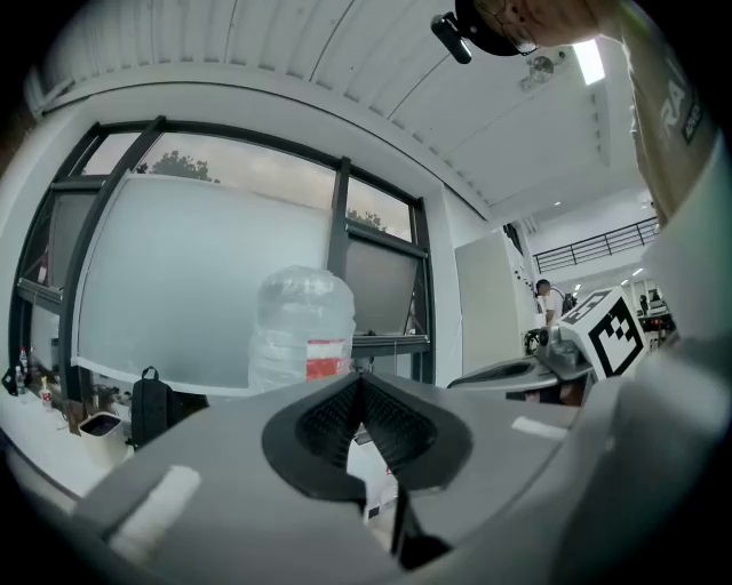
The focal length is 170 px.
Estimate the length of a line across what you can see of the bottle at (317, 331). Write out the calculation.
True size ≈ 24.2 cm
Opposite edges: (254, 328), (353, 334)
Apparent size = √((353 - 254)² + (334 - 328)²) = 99 px
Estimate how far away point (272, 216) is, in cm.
97.2
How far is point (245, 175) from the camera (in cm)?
92.1
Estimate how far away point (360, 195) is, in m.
1.431
